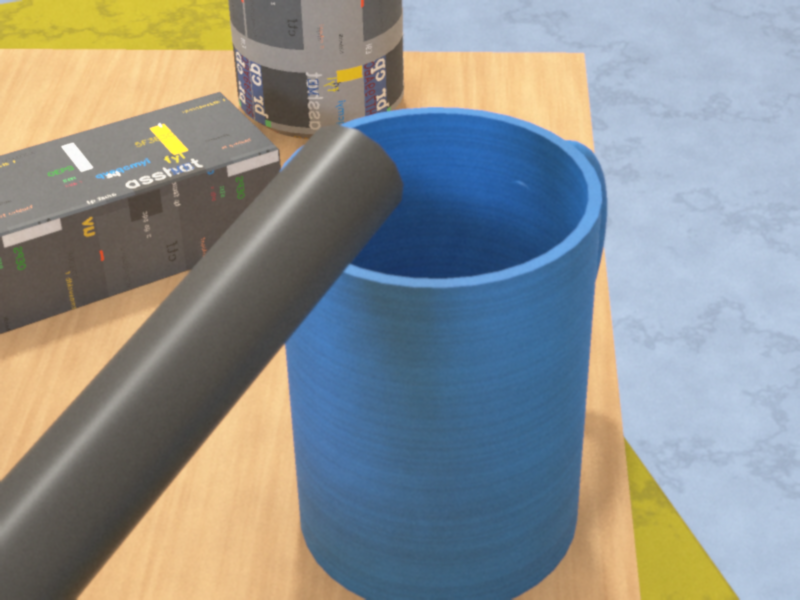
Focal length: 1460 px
What is the distance between the camera and the mug at (x=453, y=366)? (in centimetres)
approximately 32.0 centimeters
Which object lies further away from the lens, the surface at (x=138, y=31) or the surface at (x=271, y=493)?
the surface at (x=138, y=31)
Tell me the distance from the viewpoint to the surface at (x=354, y=284). (in centimetres)
approximately 31.2 centimeters
If you stretched a string from the surface at (x=93, y=418) straight to the surface at (x=379, y=110), how long would it be? (in centimetres)
approximately 33.3 centimeters
what is distance of the surface at (x=379, y=110) to the camera
(in centimetres)
approximately 55.4 centimeters
How far is the mug at (x=453, y=366) located from the surface at (x=271, y=493)? (in centimetres)
approximately 10.5 centimeters
